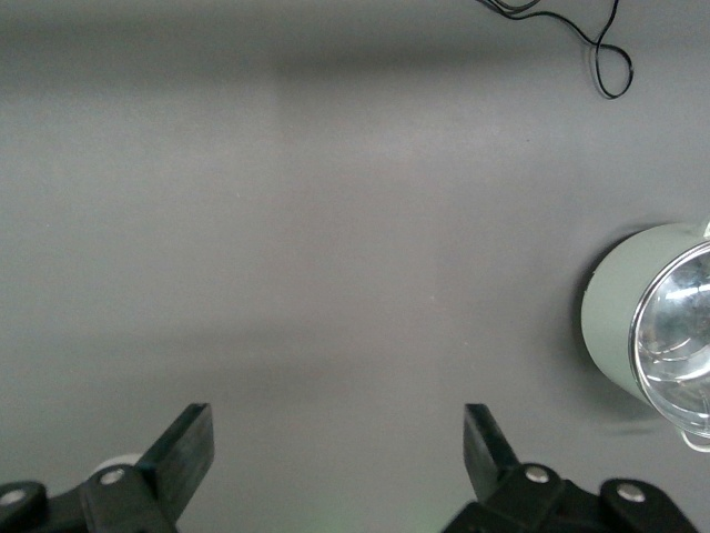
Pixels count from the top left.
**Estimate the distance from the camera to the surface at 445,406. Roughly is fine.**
about 65 centimetres

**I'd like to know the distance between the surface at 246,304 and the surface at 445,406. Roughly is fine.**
about 33 centimetres

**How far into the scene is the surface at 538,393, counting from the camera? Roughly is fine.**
about 65 centimetres

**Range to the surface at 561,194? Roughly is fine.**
about 60 centimetres

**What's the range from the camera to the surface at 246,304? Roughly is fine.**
about 62 centimetres

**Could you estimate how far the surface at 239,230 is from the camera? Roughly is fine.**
about 60 centimetres

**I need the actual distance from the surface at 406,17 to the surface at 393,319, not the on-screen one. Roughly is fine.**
about 41 centimetres

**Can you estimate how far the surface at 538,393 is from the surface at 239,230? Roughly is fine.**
about 50 centimetres

